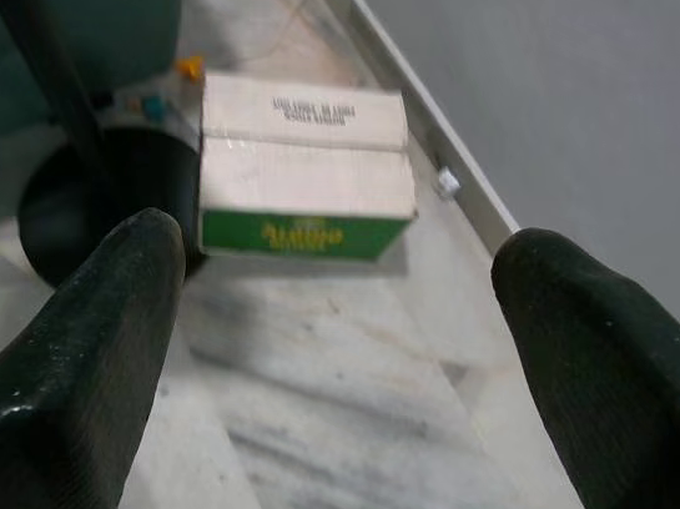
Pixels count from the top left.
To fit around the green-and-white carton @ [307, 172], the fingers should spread 0.259 metres.
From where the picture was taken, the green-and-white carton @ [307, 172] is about 0.626 metres away.
